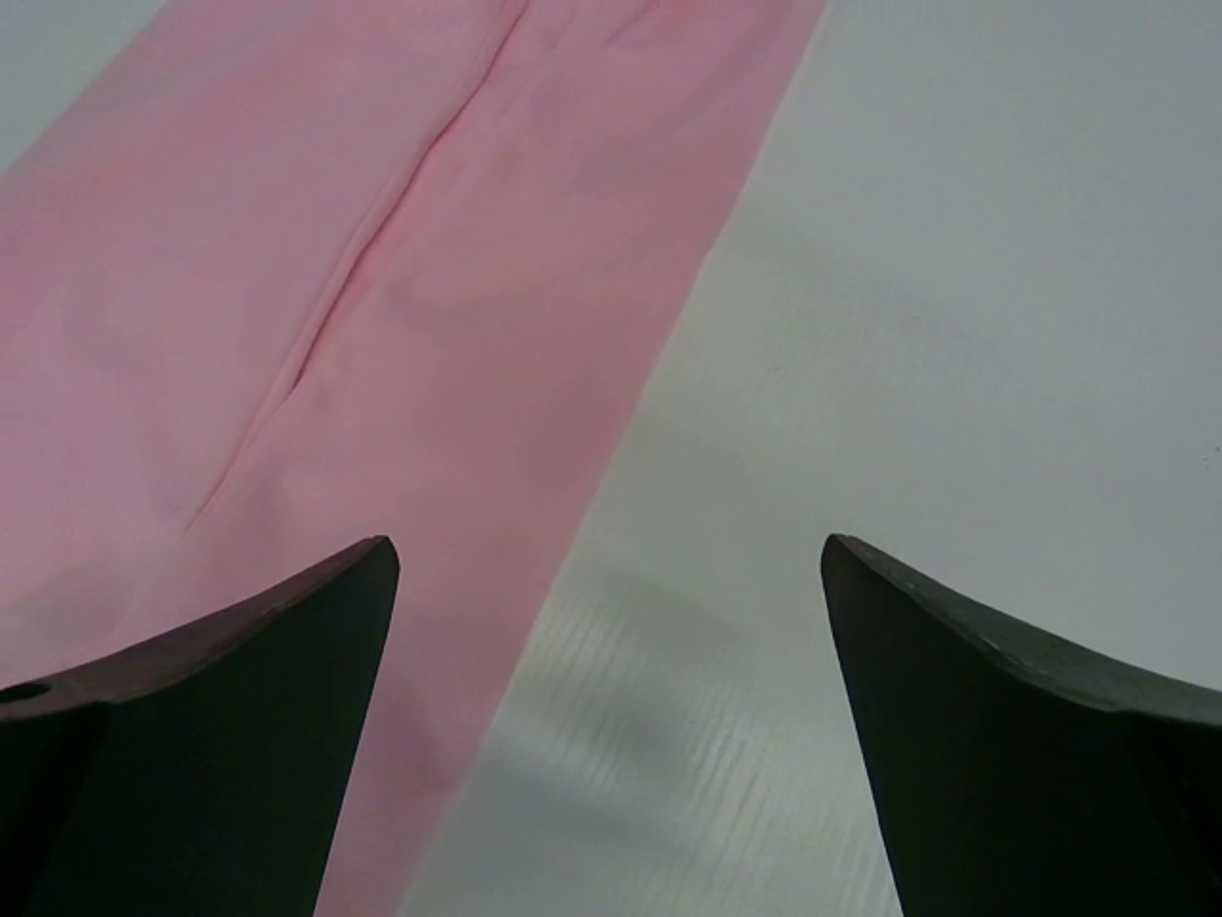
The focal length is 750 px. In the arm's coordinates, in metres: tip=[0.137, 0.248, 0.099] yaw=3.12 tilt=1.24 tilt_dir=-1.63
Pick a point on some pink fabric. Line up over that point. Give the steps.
Pink fabric: at (354, 258)
Where the gripper would land: (575, 625)
Error right in the image ≈ -0.080 m
Error up in the image ≈ 0.121 m
Image right, in the arm's axes = (cos(yaw), sin(yaw)) = (cos(3.12), sin(3.12)) = (-1.000, 0.022)
Image up, in the arm's axes = (-sin(yaw), cos(yaw)) = (-0.022, -1.000)
Move = error right × image right + error up × image up = -0.080 × (-1.000, 0.022) + 0.121 × (-0.022, -1.000) = (0.077, -0.123) m
New position = tip + move = (0.137, 0.248) + (0.077, -0.123) = (0.214, 0.125) m
Distance to move = √(0.077² + (-0.123)²) = 0.145 m
Lined up before moving (within 0.02 m)? 0.145 ≥ 0.02, so no
